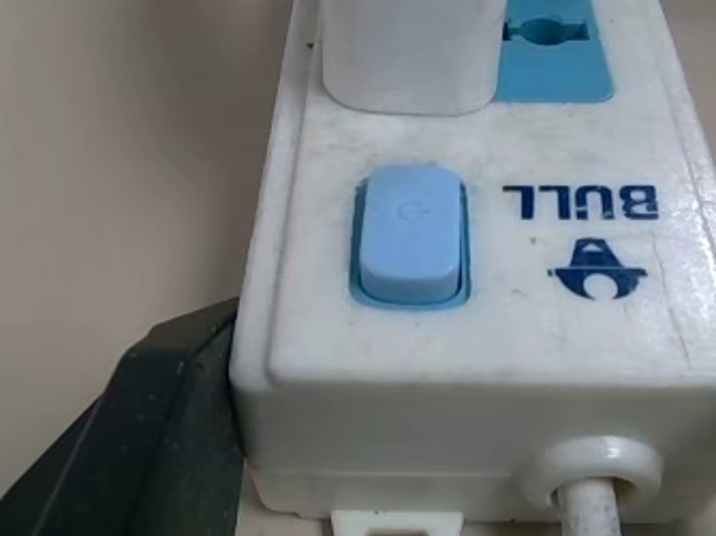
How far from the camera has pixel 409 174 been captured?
9.6cm

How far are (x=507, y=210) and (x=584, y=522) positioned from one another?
0.04m

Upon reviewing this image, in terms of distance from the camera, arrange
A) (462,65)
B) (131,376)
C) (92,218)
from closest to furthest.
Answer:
(131,376) → (462,65) → (92,218)

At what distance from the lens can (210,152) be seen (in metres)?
0.15

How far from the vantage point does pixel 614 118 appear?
0.354 feet

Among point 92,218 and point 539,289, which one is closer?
point 539,289

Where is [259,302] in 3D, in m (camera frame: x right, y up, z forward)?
(-0.010, -0.004, 0.091)

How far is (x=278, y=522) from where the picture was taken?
0.11 metres

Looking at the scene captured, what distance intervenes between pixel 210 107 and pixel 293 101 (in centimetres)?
4.7

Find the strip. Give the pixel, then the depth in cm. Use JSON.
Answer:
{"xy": [494, 274], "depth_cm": 9.1}

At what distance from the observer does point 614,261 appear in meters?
0.09

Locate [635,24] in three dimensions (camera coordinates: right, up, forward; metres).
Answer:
(0.041, 0.036, 0.123)

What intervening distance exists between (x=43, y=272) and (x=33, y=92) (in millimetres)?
44

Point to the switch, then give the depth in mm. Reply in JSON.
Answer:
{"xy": [409, 238], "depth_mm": 90}

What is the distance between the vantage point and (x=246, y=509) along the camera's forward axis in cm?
10.7

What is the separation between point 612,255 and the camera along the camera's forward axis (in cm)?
9.3

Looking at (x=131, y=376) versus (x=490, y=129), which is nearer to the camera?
(x=131, y=376)

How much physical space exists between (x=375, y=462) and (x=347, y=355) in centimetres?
1.6

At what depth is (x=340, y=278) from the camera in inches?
3.59
